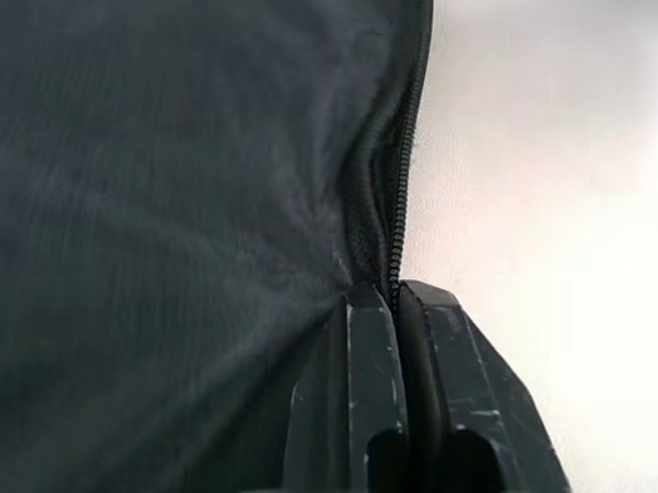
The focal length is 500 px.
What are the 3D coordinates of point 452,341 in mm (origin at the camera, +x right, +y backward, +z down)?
(18, -71, 14)

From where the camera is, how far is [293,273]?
0.102 meters

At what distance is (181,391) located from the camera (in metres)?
0.085

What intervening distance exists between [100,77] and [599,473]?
0.141 meters

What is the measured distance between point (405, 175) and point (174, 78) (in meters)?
0.064

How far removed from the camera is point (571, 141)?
0.464 ft

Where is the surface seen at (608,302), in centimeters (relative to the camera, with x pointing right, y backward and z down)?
(6.6, -11.3, 1.3)

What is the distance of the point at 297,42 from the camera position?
0.471ft

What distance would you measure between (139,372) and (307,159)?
2.41 inches

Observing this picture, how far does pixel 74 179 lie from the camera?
10.6cm

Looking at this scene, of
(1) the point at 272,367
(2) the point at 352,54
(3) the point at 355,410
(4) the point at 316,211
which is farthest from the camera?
(2) the point at 352,54

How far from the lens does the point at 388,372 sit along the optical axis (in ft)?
0.211

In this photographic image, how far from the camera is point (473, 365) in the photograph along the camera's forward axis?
0.222 ft

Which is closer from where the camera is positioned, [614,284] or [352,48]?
[614,284]

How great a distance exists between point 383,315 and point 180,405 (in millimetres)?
38

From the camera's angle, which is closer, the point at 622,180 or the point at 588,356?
the point at 588,356

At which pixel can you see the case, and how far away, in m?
[146,203], 0.106 m

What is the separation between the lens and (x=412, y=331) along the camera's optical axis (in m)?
0.074

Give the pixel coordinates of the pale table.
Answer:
[599, 229]
